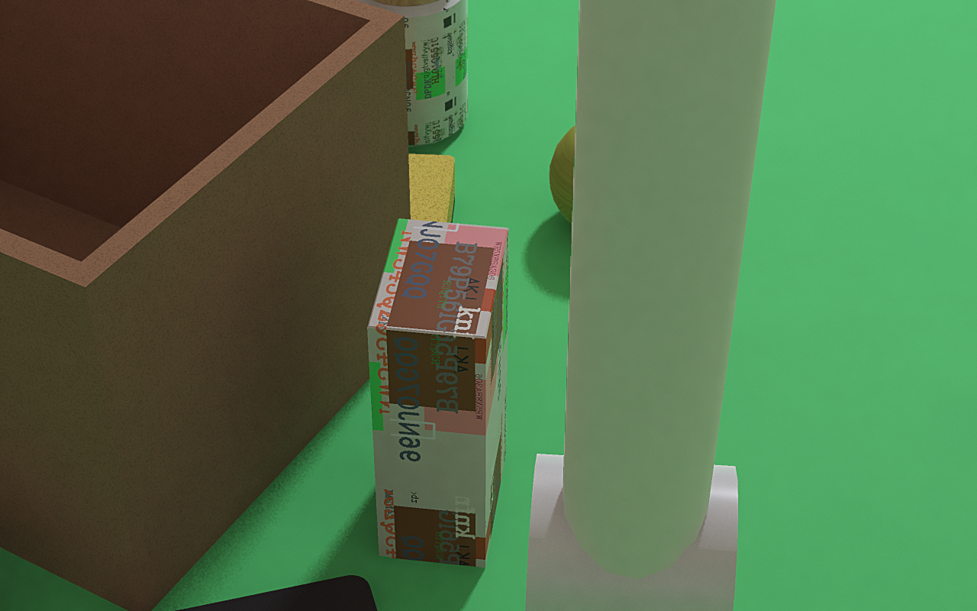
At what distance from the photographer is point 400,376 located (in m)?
0.901

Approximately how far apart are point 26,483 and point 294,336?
15.9 centimetres

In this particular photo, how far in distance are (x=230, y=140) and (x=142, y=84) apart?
9.04 inches

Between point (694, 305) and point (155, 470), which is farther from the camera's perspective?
point (155, 470)

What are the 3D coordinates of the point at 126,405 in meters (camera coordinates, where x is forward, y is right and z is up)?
(0.874, -0.169, -0.047)

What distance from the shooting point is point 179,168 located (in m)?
1.133

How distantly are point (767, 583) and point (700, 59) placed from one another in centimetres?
47.2

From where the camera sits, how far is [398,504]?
959 mm

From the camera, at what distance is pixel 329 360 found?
1.042m

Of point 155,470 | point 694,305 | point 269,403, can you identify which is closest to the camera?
point 694,305

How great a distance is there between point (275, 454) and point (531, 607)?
279 millimetres

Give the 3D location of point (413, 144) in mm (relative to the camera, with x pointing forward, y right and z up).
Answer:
(1264, -51, 109)

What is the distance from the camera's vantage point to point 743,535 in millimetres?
1001

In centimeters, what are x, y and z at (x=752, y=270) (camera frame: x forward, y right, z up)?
(117.2, 16.5, 2.2)

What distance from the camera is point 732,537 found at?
30.41 inches

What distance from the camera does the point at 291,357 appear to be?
100.2cm

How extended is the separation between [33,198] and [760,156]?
485 mm

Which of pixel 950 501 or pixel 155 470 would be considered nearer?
pixel 155 470

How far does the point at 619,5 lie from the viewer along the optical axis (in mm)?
558

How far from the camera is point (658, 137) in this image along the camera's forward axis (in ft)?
1.932

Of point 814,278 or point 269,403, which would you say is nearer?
point 269,403

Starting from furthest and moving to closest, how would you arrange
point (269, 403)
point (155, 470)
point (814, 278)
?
point (814, 278), point (269, 403), point (155, 470)

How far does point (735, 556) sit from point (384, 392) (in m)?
0.215
